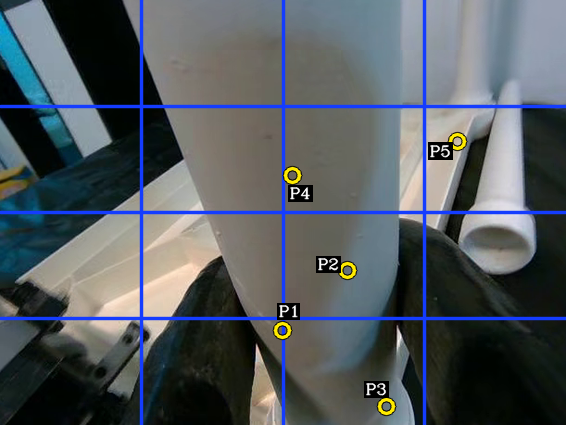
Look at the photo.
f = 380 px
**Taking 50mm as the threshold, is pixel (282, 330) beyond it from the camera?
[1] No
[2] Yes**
[2] Yes

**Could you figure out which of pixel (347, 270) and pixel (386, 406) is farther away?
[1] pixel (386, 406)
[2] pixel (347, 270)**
[1] pixel (386, 406)

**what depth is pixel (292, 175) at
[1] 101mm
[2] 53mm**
[2] 53mm

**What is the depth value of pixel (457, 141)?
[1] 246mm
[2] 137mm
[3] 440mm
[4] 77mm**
[3] 440mm

